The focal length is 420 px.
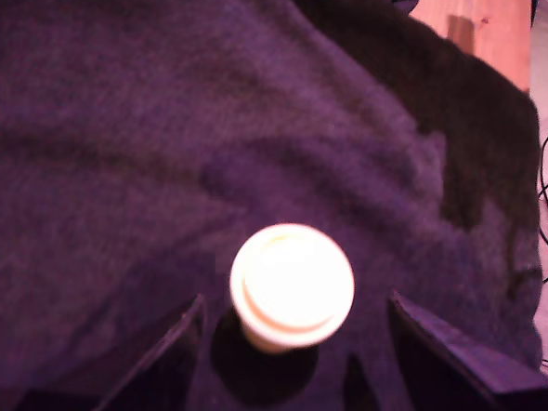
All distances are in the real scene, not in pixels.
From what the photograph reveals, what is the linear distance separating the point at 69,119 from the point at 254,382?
0.430 ft

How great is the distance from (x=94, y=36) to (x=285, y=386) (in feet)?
0.564

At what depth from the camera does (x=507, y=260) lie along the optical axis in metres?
0.180

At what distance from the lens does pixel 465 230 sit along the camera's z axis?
0.600 feet

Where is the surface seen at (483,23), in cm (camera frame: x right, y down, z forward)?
(14.4, -12.5, 29.2)

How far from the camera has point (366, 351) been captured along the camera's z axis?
15.0 cm

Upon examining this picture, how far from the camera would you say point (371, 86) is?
0.699 ft

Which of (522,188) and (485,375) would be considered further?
(522,188)

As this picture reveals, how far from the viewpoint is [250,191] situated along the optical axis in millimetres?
178

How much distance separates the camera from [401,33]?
0.729 ft

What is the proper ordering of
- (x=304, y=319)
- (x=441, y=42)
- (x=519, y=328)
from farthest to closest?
(x=441, y=42), (x=519, y=328), (x=304, y=319)

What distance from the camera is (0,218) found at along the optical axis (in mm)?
157

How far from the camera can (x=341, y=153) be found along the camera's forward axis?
190mm

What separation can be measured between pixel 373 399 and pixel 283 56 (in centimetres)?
15.6

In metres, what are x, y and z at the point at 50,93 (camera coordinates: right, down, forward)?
(-0.096, -0.048, 0.183)

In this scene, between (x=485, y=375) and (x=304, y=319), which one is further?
(x=304, y=319)

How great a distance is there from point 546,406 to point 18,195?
0.575 ft

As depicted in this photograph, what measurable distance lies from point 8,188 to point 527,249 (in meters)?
0.218

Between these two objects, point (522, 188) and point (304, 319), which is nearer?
point (304, 319)

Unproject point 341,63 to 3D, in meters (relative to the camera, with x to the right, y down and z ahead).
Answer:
(0.034, -0.072, 0.214)

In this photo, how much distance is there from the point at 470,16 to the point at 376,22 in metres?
0.116

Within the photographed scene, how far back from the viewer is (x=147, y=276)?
6.07 inches

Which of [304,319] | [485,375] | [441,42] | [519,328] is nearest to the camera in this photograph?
[485,375]
